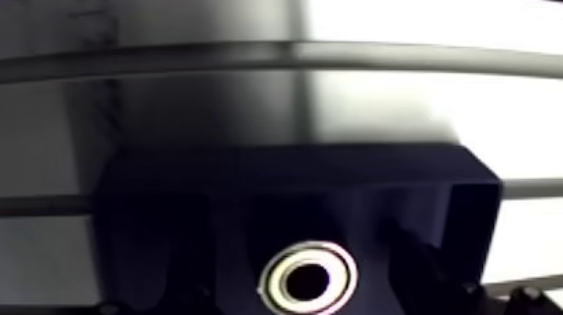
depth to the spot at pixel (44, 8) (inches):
5.7
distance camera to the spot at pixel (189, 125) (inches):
6.6
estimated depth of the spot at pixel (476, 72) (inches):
6.9
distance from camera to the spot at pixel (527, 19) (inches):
6.6
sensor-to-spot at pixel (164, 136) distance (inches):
6.6
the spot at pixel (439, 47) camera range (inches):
6.8
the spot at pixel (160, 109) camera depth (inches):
6.4
